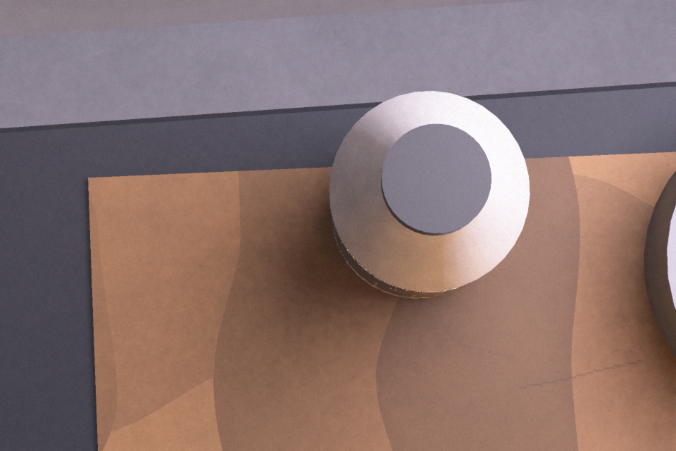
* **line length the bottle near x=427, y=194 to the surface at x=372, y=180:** 27 millimeters.
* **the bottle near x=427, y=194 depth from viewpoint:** 523 millimeters.
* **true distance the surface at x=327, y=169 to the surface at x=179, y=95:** 925 millimeters.
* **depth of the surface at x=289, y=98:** 1580 millimeters.
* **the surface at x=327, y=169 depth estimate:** 668 millimeters.
